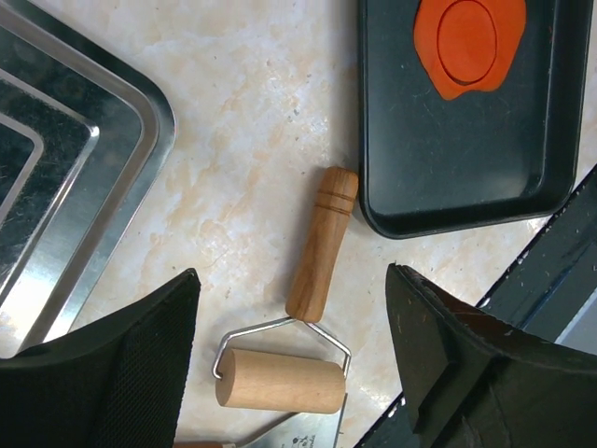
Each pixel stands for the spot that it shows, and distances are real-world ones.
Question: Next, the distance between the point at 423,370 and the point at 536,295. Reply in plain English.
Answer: The vector from the point at 423,370 to the point at 536,295 has a length of 39.3 cm.

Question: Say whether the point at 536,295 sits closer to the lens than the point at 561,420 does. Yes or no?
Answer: no

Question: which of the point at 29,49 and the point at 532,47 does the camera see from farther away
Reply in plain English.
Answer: Between the point at 29,49 and the point at 532,47, the object deeper in the scene is the point at 532,47.

